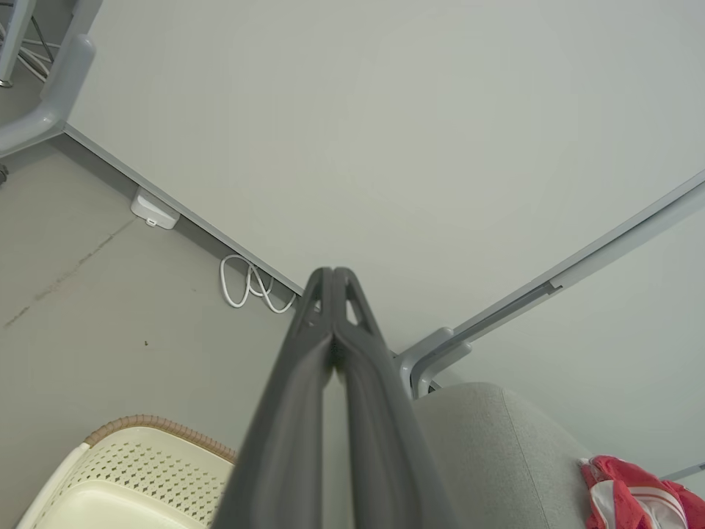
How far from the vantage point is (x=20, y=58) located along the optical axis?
2.495ft

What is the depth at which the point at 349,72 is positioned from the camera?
593mm

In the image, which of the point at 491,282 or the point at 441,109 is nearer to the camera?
the point at 441,109

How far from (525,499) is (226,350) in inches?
21.67

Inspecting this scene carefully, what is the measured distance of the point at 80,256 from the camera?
598 millimetres

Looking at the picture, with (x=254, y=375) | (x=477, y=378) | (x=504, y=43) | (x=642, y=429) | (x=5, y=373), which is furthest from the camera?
(x=642, y=429)

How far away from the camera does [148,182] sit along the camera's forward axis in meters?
0.712

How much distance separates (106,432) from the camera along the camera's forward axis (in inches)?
13.45

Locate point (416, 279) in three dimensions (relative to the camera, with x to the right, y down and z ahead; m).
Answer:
(0.150, 0.034, 0.845)

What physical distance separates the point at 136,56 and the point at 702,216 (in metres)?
1.136

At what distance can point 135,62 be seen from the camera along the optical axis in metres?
0.585

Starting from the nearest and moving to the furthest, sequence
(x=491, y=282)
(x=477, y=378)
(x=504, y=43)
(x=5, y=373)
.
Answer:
(x=5, y=373), (x=504, y=43), (x=491, y=282), (x=477, y=378)

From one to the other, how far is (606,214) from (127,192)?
3.328 feet

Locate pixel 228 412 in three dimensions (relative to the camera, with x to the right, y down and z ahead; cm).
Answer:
(-21.7, 25.9, 62.8)

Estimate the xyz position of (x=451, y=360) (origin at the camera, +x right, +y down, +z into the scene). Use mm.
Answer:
(271, 262, 1000)

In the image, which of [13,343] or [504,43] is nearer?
[13,343]

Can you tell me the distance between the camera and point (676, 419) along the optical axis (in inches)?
45.74

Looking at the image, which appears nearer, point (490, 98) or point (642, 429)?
point (490, 98)

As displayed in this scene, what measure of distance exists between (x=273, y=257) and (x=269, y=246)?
0.031m

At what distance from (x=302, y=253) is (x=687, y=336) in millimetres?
1021

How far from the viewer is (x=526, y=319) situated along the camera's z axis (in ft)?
3.007

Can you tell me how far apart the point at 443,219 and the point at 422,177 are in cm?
10.6

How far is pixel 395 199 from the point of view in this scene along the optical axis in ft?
2.389
